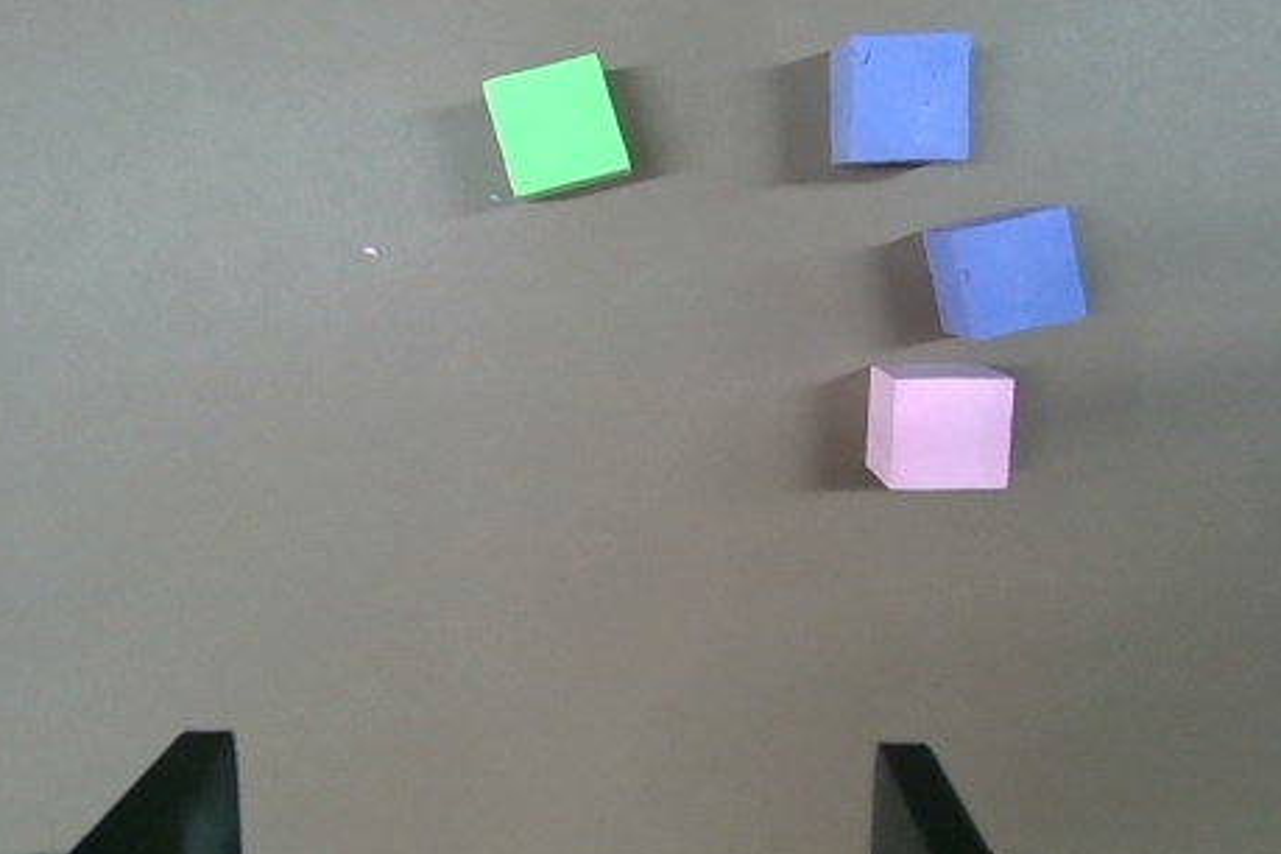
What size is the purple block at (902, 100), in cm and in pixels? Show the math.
Actual span: about 6.7 cm
Endpoints: (833, 100), (969, 100)
Span in pixels = 969 - 833 = 136 px
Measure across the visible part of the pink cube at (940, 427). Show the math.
Actual span: about 6.5 cm
Endpoints: (940, 366), (940, 489)
Span in pixels = 489 - 366 = 123 px
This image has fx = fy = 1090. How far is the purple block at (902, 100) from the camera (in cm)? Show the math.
Distance from the camera = focal length * actual span / span in pixels = 1090 * 6.7 / 136 = 53.7 cm
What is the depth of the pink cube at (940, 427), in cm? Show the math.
Distance from the camera = focal length * actual span / span in pixels = 1090 * 6.5 / 123 = 57.6 cm
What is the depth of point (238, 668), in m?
0.644
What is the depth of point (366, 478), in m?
0.628
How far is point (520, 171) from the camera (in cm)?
54.8
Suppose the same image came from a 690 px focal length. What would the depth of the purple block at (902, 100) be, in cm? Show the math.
Distance from the camera = focal length * actual span / span in pixels = 690 * 6.7 / 136 = 34.0 cm
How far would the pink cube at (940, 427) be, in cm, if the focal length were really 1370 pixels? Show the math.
Distance from the camera = focal length * actual span / span in pixels = 1370 * 6.5 / 123 = 72.4 cm
